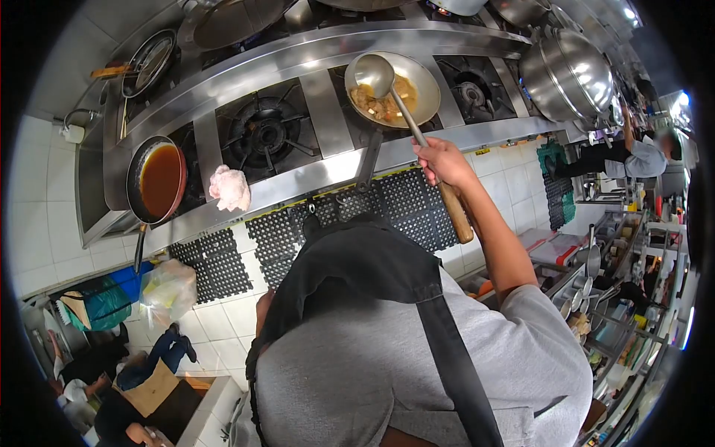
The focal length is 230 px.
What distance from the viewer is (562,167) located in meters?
1.509

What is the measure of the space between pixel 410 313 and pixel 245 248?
1.379 metres

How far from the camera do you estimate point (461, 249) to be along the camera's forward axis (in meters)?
1.529

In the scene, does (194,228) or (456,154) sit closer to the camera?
(456,154)

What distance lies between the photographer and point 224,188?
55.8 cm

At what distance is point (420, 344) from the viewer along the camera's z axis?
17.4 centimetres

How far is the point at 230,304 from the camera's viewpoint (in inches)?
52.73

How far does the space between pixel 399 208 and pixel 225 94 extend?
3.842 ft

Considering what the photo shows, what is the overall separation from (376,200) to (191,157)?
3.524 ft

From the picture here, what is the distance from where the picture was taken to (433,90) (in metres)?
0.582

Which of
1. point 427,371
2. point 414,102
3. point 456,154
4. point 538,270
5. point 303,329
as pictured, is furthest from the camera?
point 538,270

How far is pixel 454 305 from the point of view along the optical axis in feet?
0.675

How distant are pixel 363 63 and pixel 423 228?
1.153 m

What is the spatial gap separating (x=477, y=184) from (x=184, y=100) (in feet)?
3.079

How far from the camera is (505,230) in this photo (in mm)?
342

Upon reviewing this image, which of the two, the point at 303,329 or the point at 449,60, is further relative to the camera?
the point at 449,60

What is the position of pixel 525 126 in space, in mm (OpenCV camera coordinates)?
(764, -414, 759)

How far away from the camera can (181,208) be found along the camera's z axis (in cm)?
58.6

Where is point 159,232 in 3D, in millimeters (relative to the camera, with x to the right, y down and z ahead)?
(-714, 50, 601)

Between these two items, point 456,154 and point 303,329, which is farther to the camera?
point 456,154

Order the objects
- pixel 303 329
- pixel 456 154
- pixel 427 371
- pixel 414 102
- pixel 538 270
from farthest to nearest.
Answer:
pixel 538 270 → pixel 414 102 → pixel 456 154 → pixel 303 329 → pixel 427 371

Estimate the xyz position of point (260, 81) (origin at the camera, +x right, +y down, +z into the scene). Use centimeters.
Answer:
(-32.4, -46.8, 62.7)

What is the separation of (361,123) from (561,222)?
224.4 cm
